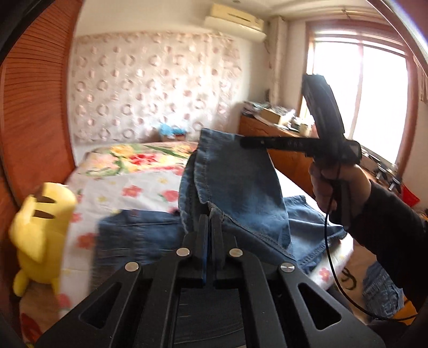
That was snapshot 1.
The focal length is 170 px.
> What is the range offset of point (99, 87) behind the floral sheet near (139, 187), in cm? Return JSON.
{"answer_cm": 100.3}
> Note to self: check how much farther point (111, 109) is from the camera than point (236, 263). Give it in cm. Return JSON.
{"answer_cm": 154.4}
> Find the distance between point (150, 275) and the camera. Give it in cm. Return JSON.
{"answer_cm": 6.4}
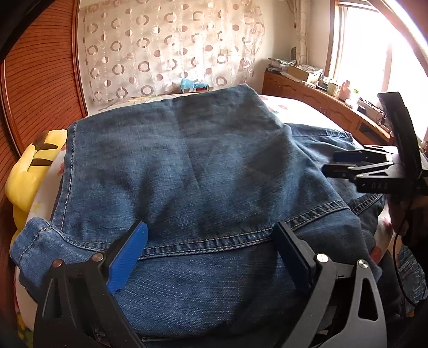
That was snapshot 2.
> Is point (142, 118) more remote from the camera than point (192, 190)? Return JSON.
{"answer": true}
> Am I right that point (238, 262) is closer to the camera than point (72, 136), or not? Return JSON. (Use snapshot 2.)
{"answer": true}
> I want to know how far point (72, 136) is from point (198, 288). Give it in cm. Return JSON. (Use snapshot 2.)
{"answer_cm": 21.1}
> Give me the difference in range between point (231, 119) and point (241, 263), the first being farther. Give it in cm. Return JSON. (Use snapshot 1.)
{"answer_cm": 217.2}
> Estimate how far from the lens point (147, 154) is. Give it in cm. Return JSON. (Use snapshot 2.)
{"answer_cm": 15.3}
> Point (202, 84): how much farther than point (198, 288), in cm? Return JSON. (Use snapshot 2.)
{"answer_cm": 164.4}
